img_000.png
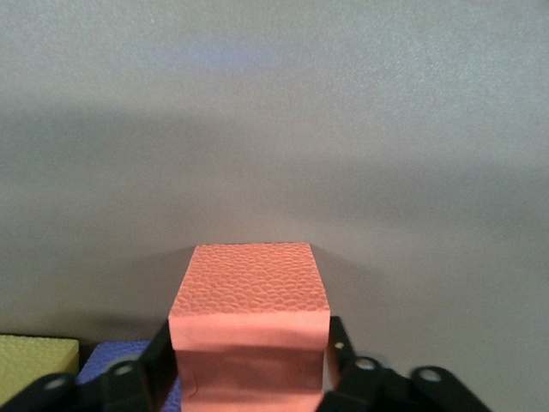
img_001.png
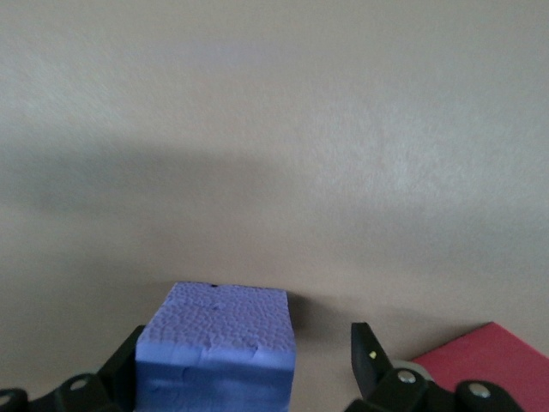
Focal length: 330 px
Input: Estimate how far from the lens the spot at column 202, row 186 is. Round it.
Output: about 17 cm
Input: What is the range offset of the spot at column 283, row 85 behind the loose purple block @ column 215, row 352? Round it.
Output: about 5 cm
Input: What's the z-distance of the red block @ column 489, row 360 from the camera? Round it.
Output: about 16 cm
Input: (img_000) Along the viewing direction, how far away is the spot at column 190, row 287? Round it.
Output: about 14 cm
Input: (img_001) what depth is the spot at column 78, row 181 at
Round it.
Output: about 16 cm
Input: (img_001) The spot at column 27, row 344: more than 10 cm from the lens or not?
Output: yes
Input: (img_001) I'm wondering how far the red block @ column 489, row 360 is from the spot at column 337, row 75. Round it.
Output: about 16 cm
